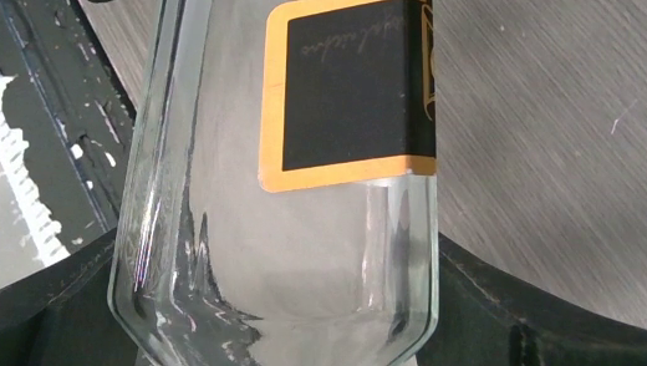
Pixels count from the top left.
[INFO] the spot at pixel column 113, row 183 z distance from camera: 15.2 inches
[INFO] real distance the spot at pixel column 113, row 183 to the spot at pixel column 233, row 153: 12.4 inches
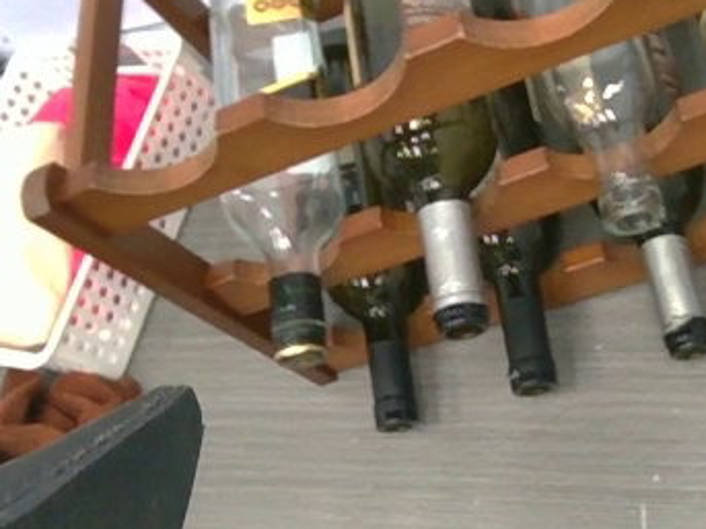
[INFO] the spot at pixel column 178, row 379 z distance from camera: 28.3 inches
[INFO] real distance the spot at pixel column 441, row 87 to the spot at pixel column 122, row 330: 17.2 inches
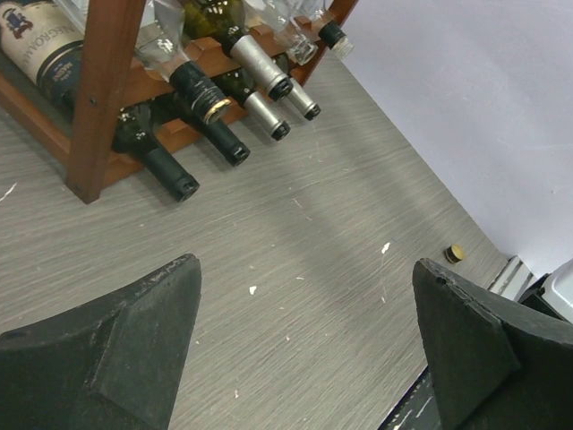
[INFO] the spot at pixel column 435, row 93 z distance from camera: 29.7 inches
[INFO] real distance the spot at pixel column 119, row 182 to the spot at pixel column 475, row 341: 15.7 inches
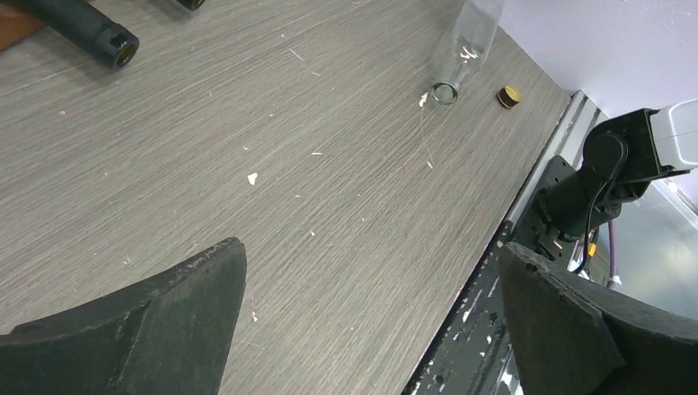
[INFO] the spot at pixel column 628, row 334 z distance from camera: 2.7 inches
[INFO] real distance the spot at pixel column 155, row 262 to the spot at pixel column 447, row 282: 9.1 inches
